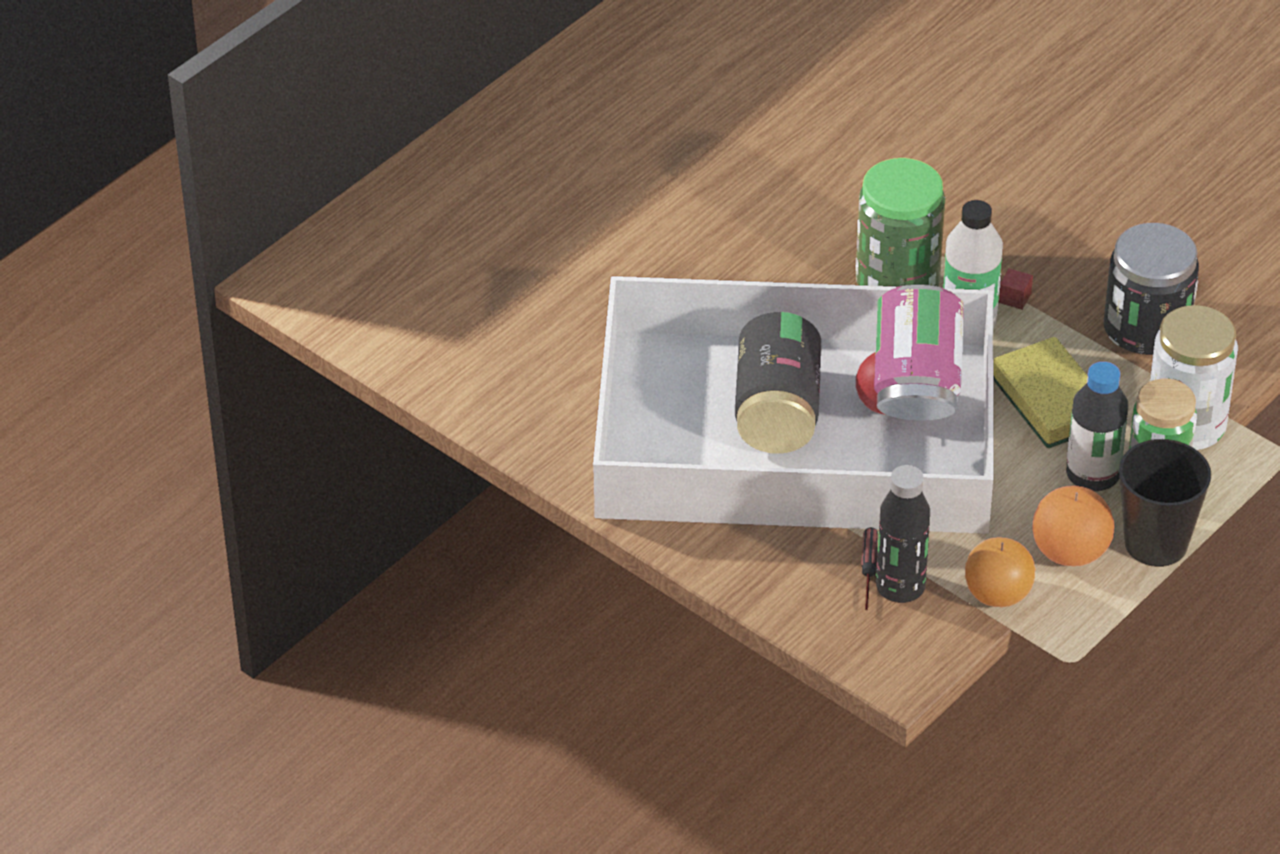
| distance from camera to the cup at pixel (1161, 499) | 377 cm |
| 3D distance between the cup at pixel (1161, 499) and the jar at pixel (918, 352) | 27 cm |
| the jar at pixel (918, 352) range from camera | 376 cm |
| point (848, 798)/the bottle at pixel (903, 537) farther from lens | point (848, 798) |
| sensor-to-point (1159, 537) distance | 371 cm |
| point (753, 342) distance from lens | 385 cm |
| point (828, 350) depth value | 395 cm |
